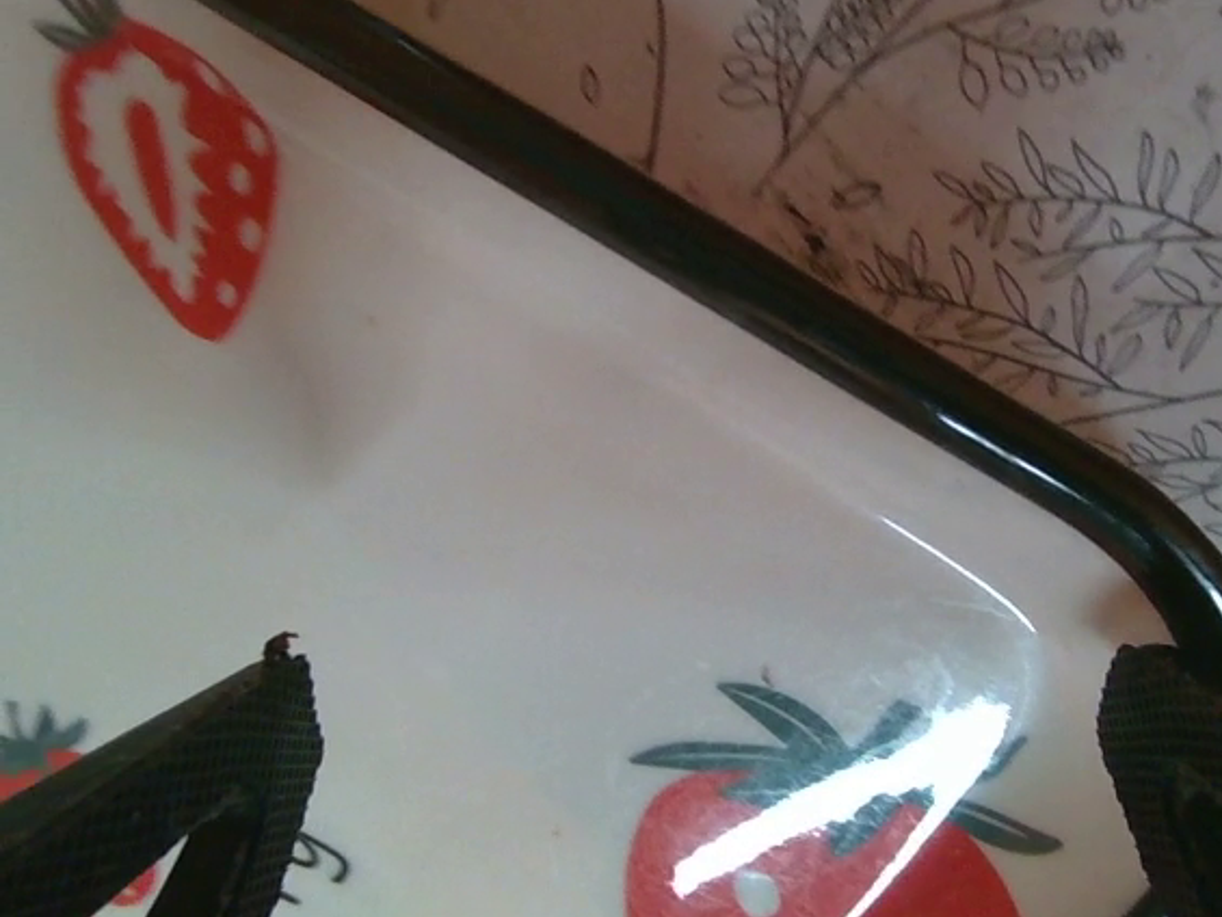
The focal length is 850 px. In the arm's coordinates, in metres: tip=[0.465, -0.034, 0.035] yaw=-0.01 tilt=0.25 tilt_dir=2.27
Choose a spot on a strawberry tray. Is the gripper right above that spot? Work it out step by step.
Strawberry tray: pixel (649, 213)
Going straight down, the gripper lands at: (734, 613)
Gap right in the image ≈ -0.010 m
Gap up in the image ≈ 0.053 m
Image right, in the arm's axes = (cos(yaw), sin(yaw)) = (cos(-0.01), sin(-0.01)) = (1.000, -0.010)
Image up, in the arm's axes = (-sin(yaw), cos(yaw)) = (0.010, 1.000)
Move = gap right * image right + gap up * image up = -0.010 * (1.000, -0.010) + 0.053 * (0.010, 1.000) = (-0.009, 0.053) m
New position = tip + move = (0.465, -0.034) + (-0.009, 0.053) = (0.456, 0.019) m
Length of the move = sqrt((-0.009)^2 + 0.053^2) = 0.054 m
Lined up (within 0.02 m)? 0.054 >= 0.02, so no
